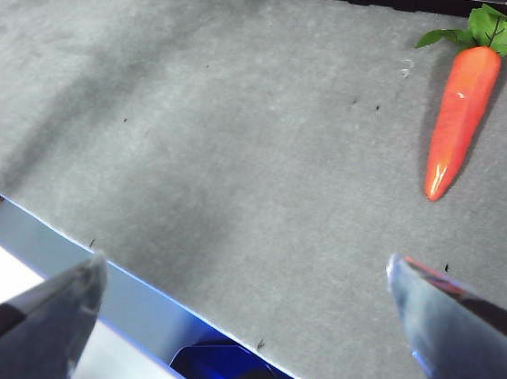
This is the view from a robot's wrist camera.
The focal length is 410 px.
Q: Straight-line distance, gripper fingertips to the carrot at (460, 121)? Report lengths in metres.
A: Close to 0.281 m.
